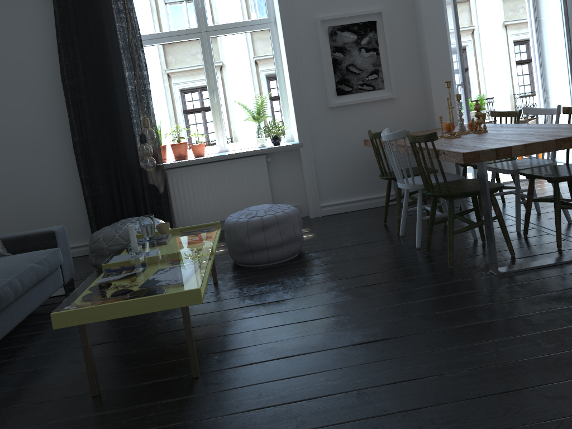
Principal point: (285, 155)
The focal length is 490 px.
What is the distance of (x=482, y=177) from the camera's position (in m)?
2.71

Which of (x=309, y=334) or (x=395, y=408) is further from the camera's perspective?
(x=309, y=334)

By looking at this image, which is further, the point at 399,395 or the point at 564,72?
the point at 564,72

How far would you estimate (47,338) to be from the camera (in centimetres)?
280

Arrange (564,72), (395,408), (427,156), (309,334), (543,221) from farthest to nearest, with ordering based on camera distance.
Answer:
(564,72) > (543,221) > (427,156) > (309,334) > (395,408)

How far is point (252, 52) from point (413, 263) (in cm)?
307

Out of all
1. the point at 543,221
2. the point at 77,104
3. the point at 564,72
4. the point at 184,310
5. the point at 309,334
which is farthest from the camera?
the point at 564,72

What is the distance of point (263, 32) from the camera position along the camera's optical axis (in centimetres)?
531

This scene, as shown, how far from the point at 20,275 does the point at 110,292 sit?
21.9 feet

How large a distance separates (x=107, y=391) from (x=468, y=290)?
1.81 m

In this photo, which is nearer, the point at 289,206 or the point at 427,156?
the point at 427,156

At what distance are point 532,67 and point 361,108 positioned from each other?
10.9 meters

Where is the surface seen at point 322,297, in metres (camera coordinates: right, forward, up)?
(0.20, 2.79, -0.80)

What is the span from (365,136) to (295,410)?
349cm

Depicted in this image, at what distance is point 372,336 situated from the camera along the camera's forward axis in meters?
2.21

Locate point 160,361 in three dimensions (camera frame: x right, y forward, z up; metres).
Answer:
(-0.59, 2.29, -0.96)

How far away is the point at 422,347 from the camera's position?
2060 mm

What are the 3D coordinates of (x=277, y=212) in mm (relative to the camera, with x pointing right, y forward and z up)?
(-60, 3635, -419)

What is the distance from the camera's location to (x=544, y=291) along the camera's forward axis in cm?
243

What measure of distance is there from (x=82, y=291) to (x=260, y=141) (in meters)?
6.56

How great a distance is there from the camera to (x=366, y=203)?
16.4 ft

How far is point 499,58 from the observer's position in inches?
531

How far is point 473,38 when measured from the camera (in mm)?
13475
